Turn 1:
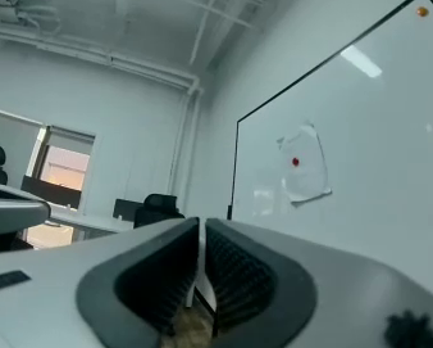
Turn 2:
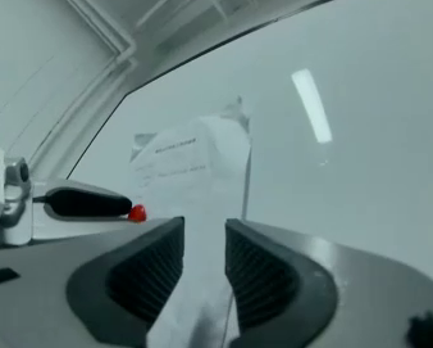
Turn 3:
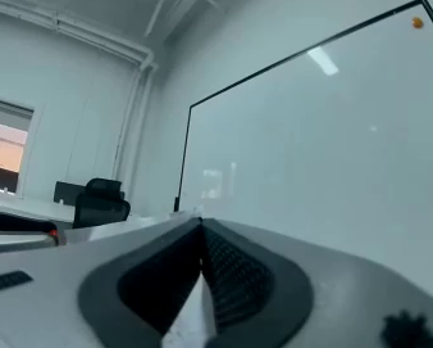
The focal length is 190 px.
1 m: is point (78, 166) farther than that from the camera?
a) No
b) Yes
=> b)
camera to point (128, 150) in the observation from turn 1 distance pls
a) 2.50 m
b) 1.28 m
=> a)
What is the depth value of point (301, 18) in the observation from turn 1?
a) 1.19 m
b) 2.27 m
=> a)
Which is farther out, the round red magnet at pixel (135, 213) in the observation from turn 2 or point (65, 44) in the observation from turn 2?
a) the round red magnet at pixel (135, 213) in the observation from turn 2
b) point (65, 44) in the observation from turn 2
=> b)
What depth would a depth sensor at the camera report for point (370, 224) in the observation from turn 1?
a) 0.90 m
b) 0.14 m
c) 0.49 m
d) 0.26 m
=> c)
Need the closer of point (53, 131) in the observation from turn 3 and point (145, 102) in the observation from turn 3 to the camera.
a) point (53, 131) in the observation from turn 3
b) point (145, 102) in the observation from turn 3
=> a)
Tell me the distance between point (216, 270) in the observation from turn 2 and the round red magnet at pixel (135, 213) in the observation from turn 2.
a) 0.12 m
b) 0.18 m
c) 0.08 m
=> a)
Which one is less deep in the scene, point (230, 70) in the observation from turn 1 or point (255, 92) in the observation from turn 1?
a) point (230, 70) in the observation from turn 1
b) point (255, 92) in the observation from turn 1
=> b)
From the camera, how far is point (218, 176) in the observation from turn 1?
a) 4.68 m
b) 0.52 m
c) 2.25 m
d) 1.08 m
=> c)
